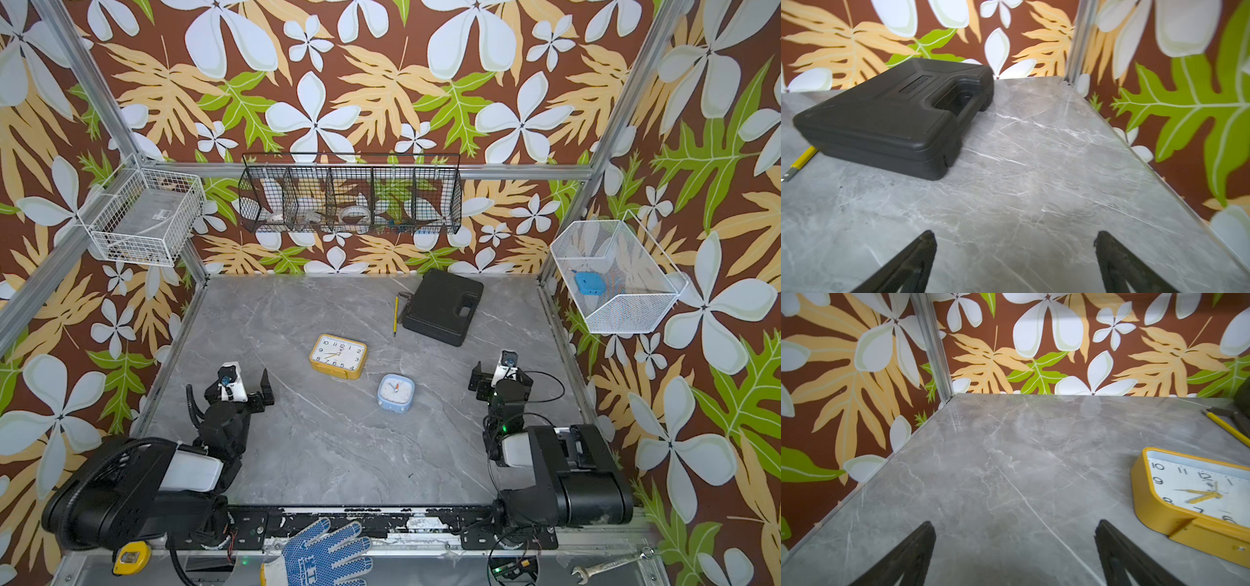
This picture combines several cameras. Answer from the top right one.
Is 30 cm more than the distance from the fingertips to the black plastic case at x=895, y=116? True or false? True.
